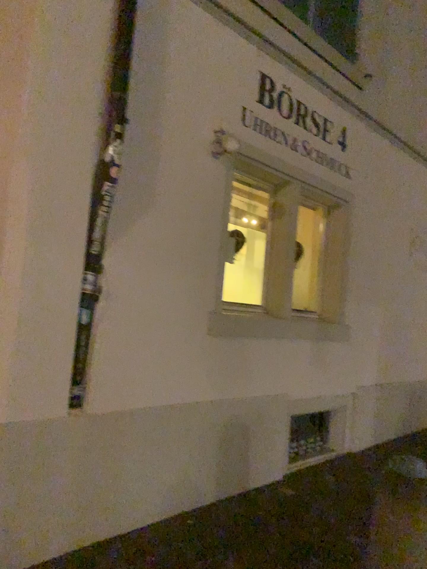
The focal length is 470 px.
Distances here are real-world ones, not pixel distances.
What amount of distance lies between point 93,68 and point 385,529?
3080 millimetres

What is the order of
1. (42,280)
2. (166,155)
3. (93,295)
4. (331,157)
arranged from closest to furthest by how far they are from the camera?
(42,280), (93,295), (166,155), (331,157)

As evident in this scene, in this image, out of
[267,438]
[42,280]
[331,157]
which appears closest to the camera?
[42,280]

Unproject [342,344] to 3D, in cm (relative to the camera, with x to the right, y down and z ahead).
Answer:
(134, 69, 490)

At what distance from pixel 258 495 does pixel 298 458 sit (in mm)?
953

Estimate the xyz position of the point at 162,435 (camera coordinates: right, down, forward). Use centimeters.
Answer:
(-34, 105, 316)

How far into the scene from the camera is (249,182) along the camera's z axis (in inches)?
167

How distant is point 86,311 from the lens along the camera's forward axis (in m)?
2.75

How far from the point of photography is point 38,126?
250 cm

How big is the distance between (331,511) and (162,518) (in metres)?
1.26

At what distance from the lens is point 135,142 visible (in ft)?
9.74

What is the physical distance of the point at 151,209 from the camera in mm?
3070

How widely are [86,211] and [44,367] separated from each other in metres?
0.90

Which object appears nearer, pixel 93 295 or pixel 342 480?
pixel 93 295

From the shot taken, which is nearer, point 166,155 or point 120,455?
point 120,455

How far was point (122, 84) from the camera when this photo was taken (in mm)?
2871

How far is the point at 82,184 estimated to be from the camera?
8.87 feet

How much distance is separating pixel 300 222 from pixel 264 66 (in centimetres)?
156

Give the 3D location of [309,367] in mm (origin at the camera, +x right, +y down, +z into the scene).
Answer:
(911, 835, 4473)

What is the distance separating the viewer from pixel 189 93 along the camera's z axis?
3305 millimetres

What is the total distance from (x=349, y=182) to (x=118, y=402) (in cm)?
336

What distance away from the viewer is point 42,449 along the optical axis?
254 centimetres
